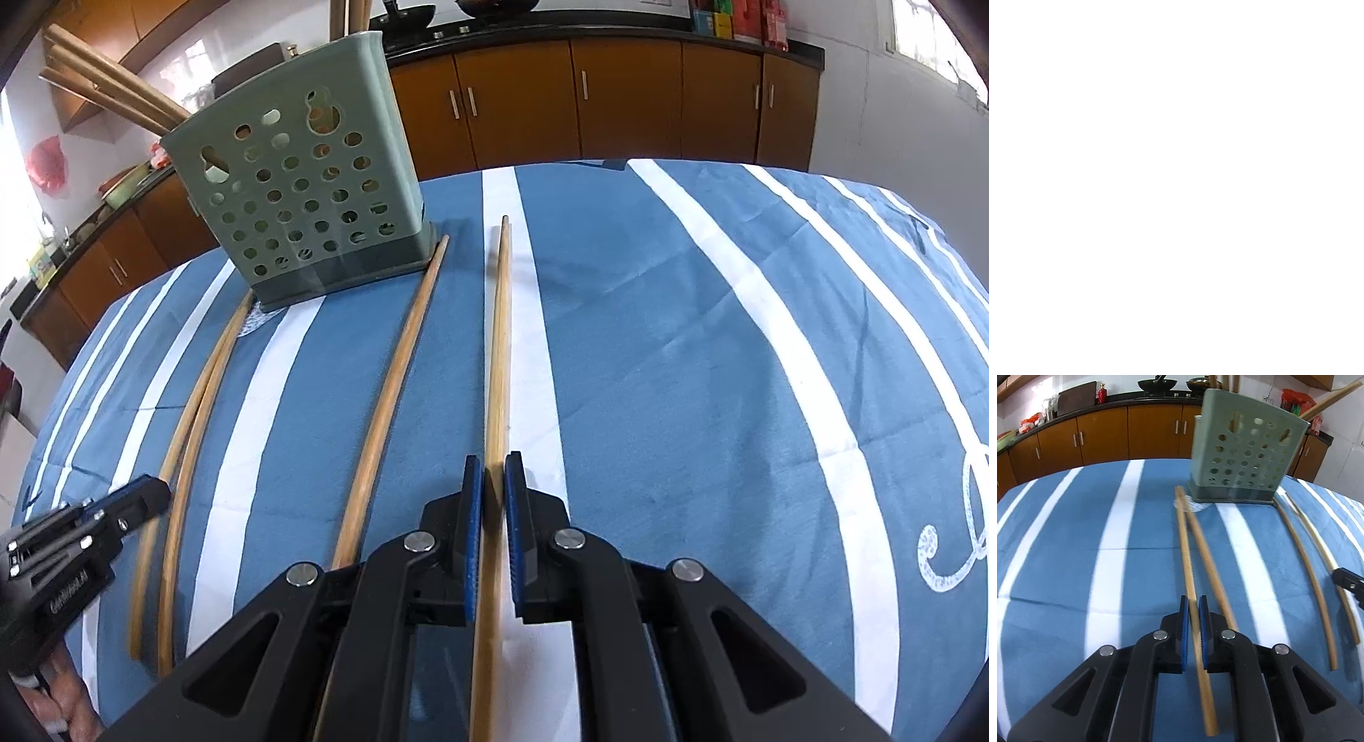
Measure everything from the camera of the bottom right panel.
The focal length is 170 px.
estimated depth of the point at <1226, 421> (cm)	13
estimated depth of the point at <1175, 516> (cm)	19
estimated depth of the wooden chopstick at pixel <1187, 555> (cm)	15
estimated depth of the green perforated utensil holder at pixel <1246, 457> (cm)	17
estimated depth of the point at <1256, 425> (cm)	13
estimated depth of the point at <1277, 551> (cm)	17
